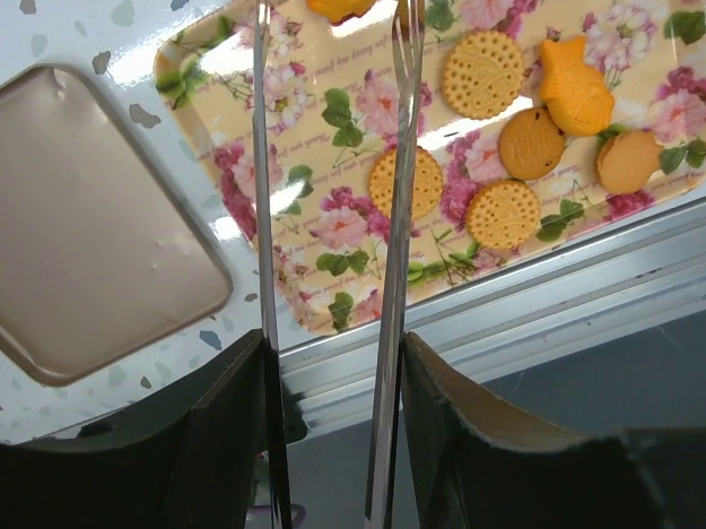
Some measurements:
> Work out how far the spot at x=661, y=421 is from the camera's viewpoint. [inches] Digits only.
14.7
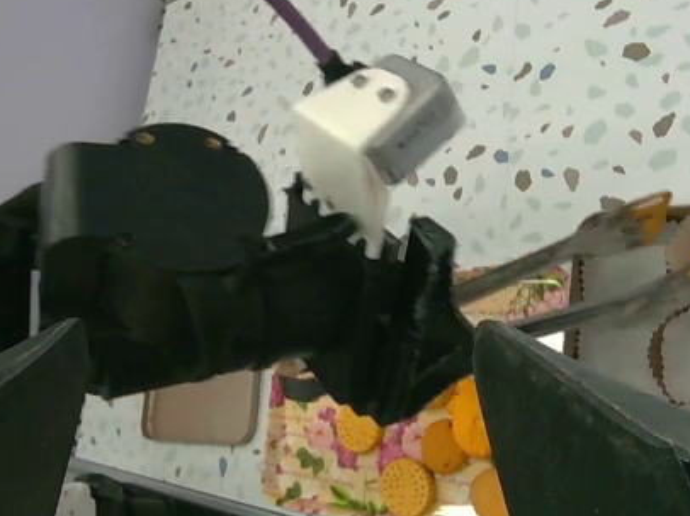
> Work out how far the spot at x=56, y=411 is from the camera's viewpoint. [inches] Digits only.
4.9
